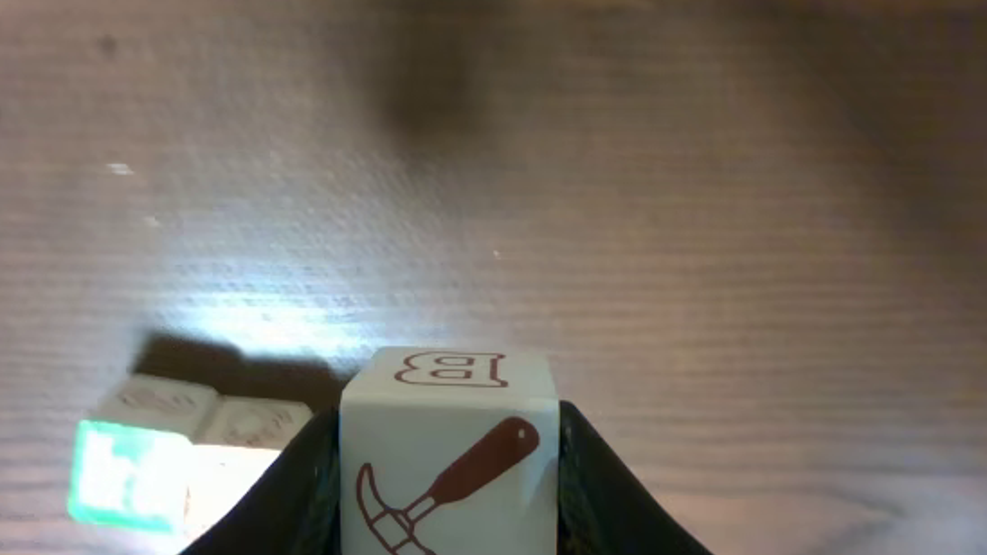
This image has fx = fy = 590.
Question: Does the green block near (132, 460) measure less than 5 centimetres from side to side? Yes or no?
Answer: Yes

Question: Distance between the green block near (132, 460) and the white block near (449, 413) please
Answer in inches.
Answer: Roughly 5 inches

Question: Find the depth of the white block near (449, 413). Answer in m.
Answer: Roughly 0.08 metres

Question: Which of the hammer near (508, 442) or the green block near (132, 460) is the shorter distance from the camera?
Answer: The hammer

